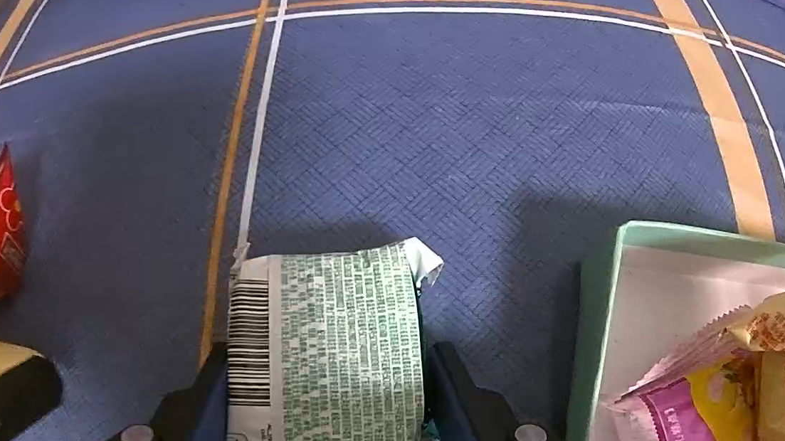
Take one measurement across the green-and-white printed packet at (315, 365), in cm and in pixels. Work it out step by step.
Physical size ≈ 4.7 cm
Opposite edges: (229, 367), (421, 363)
Size in the image = √((421 − 229)² + (367 − 363)²) = 192 px
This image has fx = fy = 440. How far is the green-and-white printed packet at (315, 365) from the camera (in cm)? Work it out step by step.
Depth = focal length × physical size / size in the image = 440 × 4.7 / 192 = 10.8 cm
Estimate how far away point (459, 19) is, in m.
0.164
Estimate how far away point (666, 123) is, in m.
0.133
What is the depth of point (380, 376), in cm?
10.0
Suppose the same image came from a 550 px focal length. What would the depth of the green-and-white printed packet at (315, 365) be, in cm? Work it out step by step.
Depth = focal length × physical size / size in the image = 550 × 4.7 / 192 = 13.5 cm
